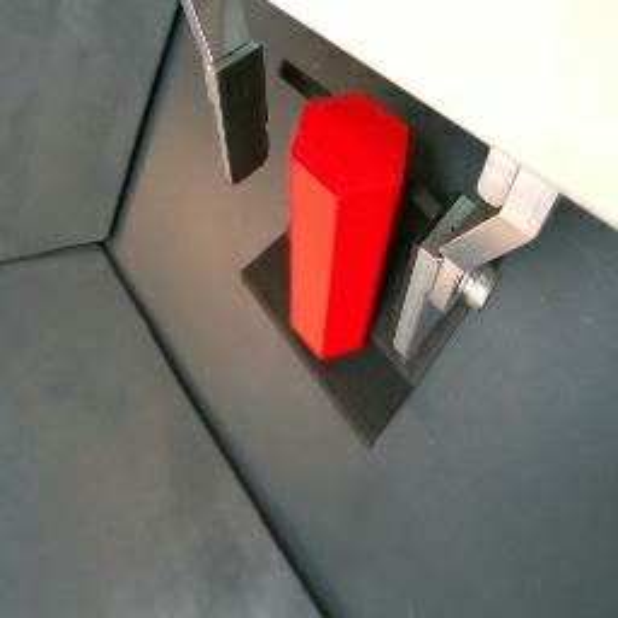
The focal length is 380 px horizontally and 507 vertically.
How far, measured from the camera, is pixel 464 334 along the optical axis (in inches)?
8.60

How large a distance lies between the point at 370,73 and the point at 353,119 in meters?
0.095

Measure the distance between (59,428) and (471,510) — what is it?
0.330m

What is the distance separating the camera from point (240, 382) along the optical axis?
312 mm

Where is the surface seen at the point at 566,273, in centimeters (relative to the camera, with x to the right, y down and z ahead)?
(13.5, -1.3, 19.1)

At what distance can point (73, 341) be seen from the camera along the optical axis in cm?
35.4

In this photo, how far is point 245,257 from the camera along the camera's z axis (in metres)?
0.298

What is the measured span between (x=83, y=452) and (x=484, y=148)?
34.6 cm

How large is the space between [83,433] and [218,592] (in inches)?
6.10

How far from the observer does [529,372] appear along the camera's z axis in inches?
7.97

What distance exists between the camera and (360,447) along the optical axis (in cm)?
26.0

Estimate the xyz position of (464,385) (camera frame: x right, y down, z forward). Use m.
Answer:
(0.096, 0.034, 0.221)

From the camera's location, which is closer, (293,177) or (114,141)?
(293,177)

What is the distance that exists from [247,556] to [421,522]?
134mm

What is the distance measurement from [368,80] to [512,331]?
0.142 meters

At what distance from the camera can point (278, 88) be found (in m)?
0.269

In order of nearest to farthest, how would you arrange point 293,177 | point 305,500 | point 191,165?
1. point 293,177
2. point 305,500
3. point 191,165

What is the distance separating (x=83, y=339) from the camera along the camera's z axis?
0.354m

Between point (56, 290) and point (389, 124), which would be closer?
point (389, 124)

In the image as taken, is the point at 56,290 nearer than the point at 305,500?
No

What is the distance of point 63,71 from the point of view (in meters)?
0.317

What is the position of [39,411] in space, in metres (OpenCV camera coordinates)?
(-0.232, 0.068, 0.331)

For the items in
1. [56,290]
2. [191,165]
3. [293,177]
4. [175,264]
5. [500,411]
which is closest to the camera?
[293,177]
